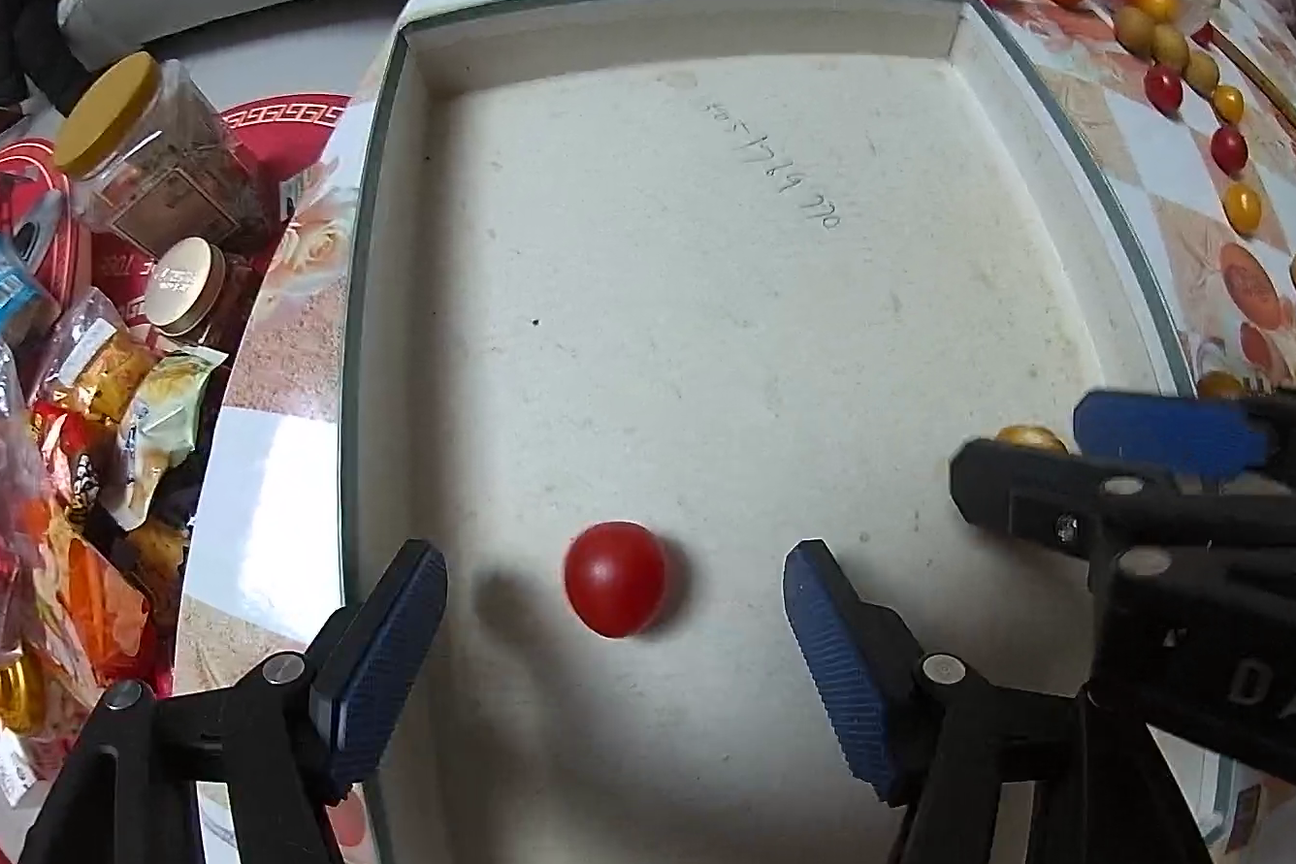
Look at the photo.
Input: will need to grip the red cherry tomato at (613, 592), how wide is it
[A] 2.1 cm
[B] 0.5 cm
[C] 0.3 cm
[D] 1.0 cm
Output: A
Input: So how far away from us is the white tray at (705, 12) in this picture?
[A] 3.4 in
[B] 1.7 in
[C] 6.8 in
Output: C
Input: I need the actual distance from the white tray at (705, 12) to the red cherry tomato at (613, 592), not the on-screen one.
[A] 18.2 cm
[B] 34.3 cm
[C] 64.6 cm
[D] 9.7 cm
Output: A
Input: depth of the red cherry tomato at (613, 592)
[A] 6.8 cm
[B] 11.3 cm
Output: B
